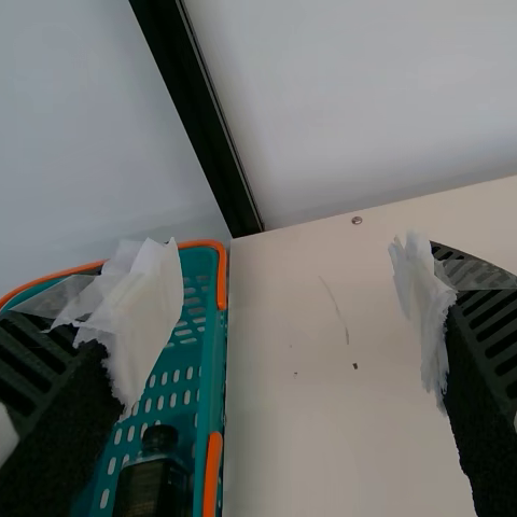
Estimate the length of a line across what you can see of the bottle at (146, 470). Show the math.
Physical size ≈ 5.1 cm
Endpoints: (122, 470), (185, 470)
Size in the image = 185 - 122 = 63 px
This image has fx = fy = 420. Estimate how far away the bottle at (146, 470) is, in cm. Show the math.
Distance = focal length × physical size / size in the image = 420 × 5.1 / 63 = 34.0 cm
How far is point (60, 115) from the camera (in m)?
0.486
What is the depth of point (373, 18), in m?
0.457
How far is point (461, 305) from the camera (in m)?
0.096
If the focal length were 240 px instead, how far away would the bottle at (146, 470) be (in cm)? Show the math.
Distance = focal length × physical size / size in the image = 240 × 5.1 / 63 = 19.4 cm
